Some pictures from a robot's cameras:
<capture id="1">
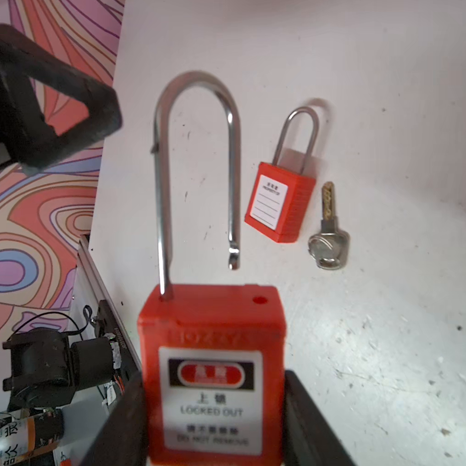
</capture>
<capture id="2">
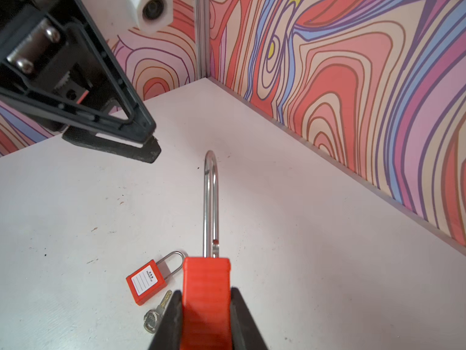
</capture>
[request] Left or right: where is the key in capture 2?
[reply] Left
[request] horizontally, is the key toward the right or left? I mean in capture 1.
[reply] Right
